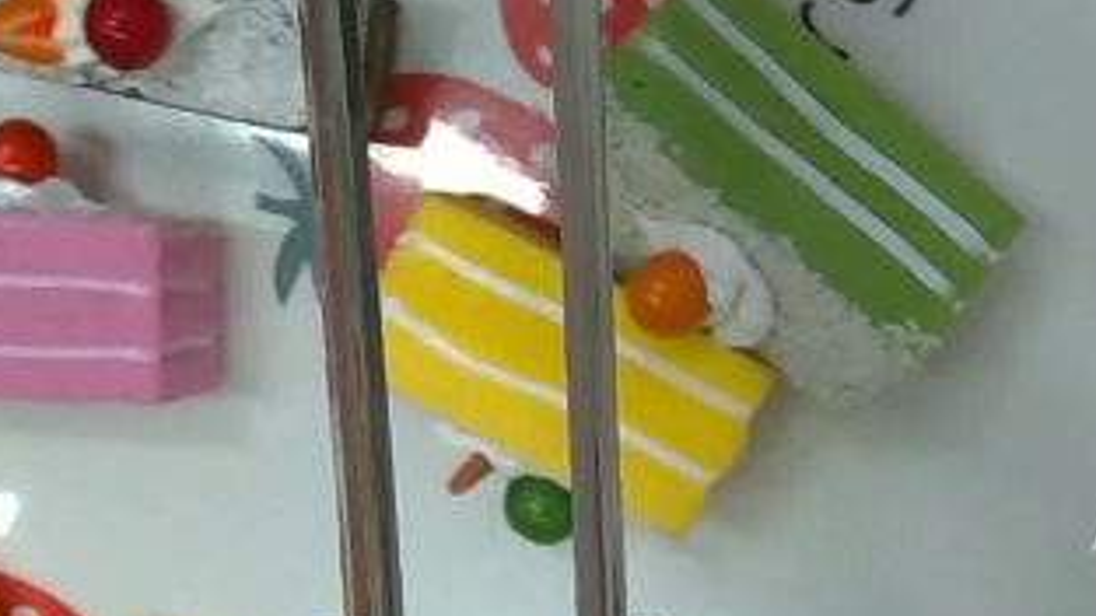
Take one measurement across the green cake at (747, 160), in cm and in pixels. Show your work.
Physical size ≈ 6.3 cm
Endpoints: (616, 51), (946, 327)
Apparent size = √((946 − 616)² + (327 − 51)²) = 430 px
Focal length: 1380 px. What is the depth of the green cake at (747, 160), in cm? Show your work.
Distance = focal length × physical size / apparent size = 1380 × 6.3 / 430 = 20.2 cm
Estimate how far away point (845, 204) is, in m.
0.202
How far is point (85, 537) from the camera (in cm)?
27.8
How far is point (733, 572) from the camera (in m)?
0.252
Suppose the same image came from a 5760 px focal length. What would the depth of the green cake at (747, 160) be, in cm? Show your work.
Distance = focal length × physical size / apparent size = 5760 × 6.3 / 430 = 84.4 cm
